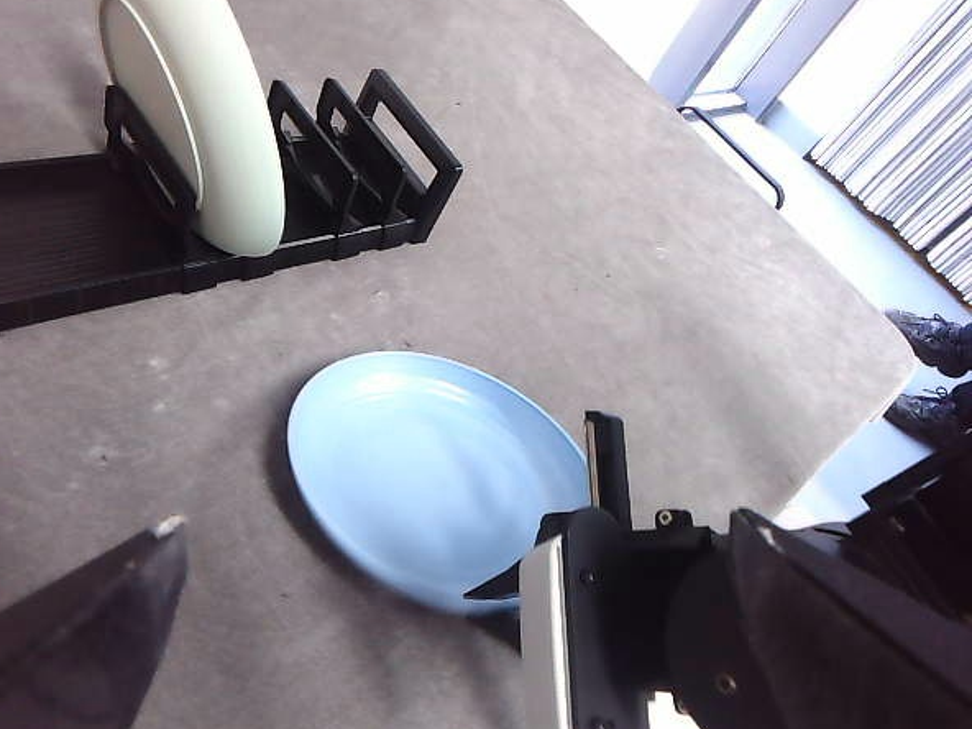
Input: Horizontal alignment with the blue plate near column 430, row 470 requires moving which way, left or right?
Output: left
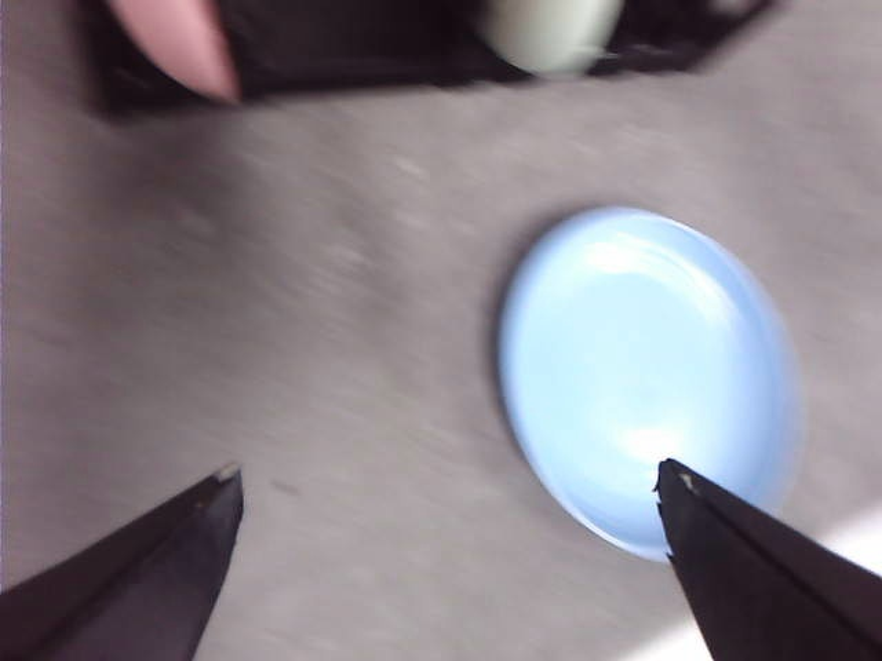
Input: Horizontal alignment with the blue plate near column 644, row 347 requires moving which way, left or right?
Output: right
